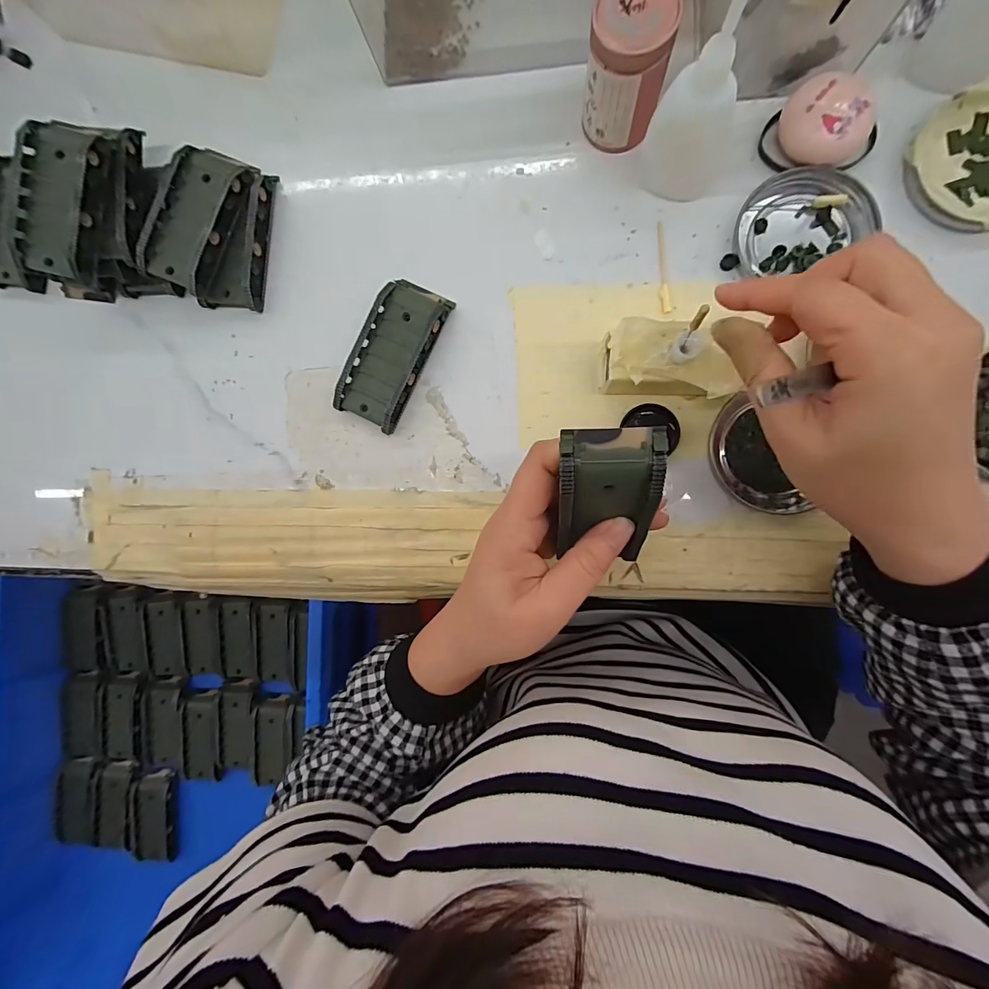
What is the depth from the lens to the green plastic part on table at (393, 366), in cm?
28.8
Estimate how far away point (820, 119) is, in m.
0.243
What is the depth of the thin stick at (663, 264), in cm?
27.6
